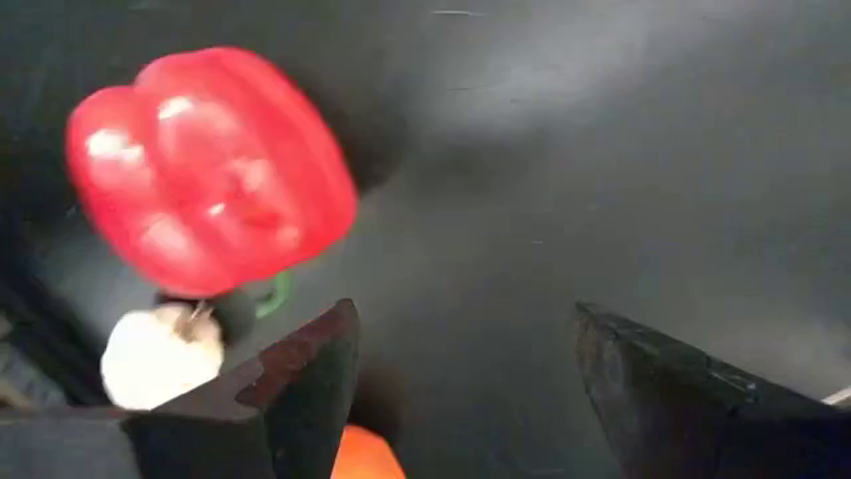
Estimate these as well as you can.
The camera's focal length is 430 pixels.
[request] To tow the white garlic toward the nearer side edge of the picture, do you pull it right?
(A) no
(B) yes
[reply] A
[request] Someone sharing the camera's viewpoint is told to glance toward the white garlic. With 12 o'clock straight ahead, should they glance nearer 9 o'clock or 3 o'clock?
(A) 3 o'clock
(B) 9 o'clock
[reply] B
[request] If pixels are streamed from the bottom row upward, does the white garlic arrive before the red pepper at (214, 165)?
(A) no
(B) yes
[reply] B
